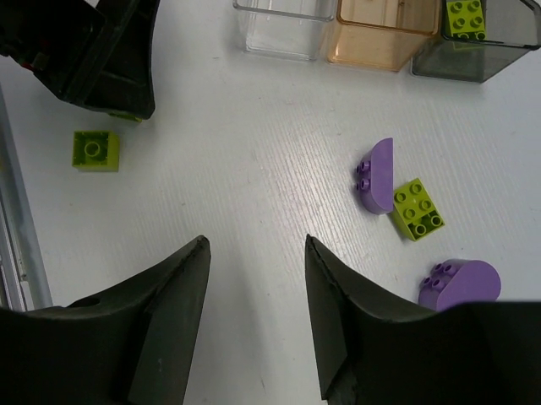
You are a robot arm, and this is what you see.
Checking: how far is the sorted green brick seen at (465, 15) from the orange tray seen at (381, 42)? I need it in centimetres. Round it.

Roughly 10 cm.

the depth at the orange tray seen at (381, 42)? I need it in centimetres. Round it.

Roughly 27 cm.

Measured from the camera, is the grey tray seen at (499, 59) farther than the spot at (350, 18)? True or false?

False.

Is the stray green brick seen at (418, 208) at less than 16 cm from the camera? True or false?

False.

